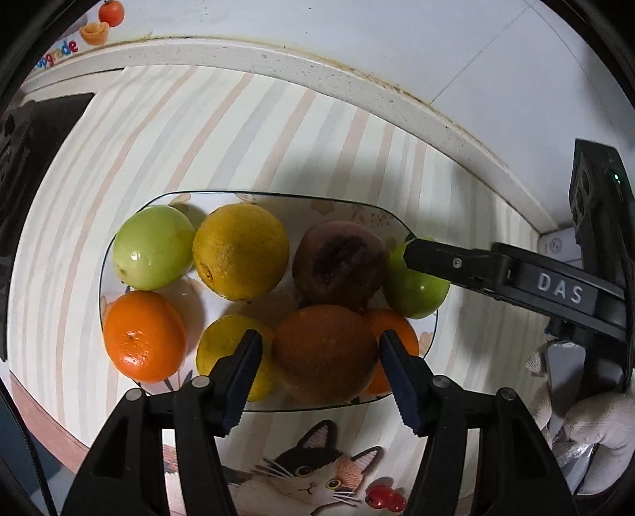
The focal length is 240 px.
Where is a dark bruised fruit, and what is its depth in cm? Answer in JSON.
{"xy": [339, 264], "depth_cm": 13.7}
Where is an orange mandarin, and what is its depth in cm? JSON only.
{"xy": [143, 334], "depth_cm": 11.4}
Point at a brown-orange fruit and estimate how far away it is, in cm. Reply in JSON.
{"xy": [324, 354], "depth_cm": 9.2}
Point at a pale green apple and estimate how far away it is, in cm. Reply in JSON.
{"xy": [153, 246], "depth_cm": 11.9}
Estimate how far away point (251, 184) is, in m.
0.200
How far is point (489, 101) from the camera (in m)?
0.167
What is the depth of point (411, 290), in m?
0.159
